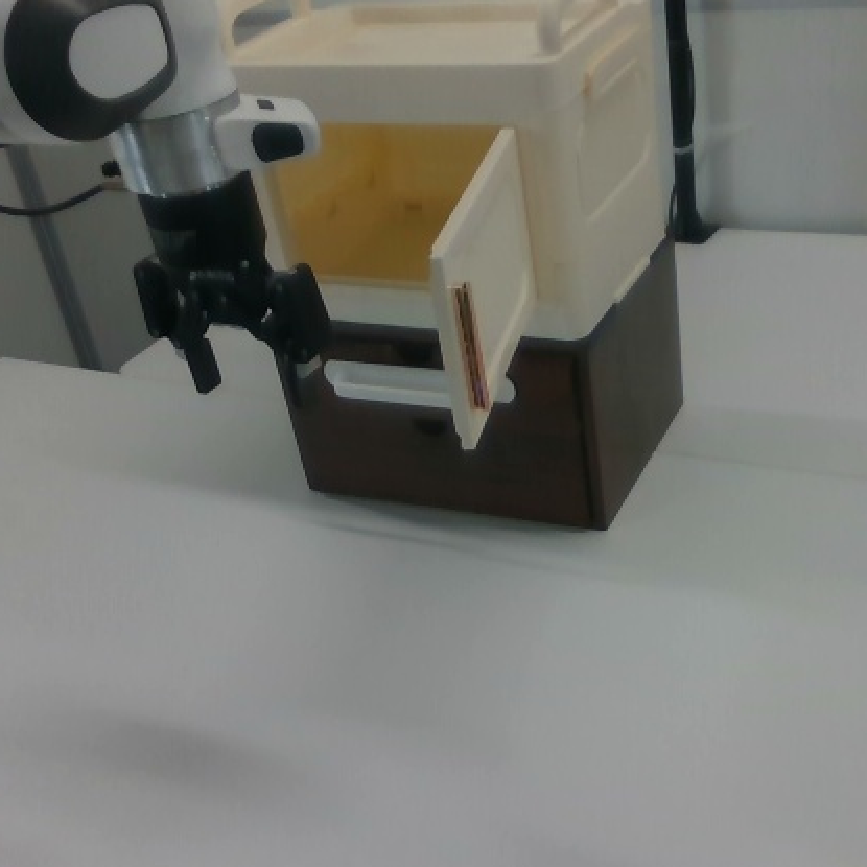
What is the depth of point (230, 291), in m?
0.867
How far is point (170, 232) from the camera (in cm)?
83.0
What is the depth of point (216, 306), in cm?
88.5
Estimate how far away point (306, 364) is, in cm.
88.9
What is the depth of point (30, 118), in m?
0.697
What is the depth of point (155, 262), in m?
0.907
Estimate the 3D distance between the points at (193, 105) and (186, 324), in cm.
17.2
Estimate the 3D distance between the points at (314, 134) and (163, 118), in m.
0.096
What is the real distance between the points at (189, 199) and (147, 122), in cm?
6.9
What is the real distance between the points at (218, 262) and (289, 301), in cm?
5.3
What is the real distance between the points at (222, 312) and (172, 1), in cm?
21.2
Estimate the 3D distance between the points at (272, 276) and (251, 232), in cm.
3.2
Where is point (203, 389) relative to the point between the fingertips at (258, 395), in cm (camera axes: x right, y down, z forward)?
-4.3, -0.6, 1.2
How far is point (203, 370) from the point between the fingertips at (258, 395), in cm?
4.7
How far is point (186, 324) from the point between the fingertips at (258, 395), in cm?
7.3
